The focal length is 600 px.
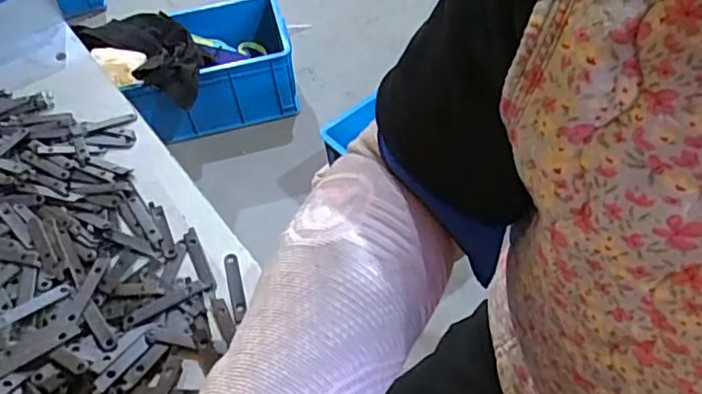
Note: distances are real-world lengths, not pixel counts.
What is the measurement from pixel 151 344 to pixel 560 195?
0.242 metres

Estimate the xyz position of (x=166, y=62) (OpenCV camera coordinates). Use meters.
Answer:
(-0.449, -0.328, 1.465)

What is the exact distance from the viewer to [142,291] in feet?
1.222

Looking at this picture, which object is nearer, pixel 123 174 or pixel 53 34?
pixel 123 174

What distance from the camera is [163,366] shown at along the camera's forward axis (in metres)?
0.340

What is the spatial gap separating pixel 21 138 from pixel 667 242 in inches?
17.75

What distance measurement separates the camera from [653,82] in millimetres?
207

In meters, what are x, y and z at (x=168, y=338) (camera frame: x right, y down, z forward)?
(-0.106, 0.082, 0.349)

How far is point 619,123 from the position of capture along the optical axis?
0.217 meters

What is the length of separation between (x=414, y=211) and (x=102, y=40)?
1.380 meters

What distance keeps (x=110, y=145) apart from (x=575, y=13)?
36.8 centimetres

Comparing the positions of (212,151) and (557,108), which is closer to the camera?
(557,108)

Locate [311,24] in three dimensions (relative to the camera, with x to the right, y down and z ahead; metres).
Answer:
(-0.127, -0.548, 1.915)

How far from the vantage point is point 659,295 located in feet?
0.758

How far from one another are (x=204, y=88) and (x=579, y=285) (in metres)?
1.390

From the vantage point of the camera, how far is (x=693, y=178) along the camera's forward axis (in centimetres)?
20.9

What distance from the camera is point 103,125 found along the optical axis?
478mm

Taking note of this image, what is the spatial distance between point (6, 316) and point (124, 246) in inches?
3.08

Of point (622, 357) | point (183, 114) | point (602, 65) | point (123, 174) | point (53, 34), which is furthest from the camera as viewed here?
point (183, 114)

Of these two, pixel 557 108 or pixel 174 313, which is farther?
pixel 174 313

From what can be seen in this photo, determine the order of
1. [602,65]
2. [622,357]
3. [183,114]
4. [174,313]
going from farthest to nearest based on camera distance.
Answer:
[183,114] > [174,313] > [622,357] > [602,65]

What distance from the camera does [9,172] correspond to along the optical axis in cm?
44.2

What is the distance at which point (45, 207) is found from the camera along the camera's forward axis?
42.1 centimetres
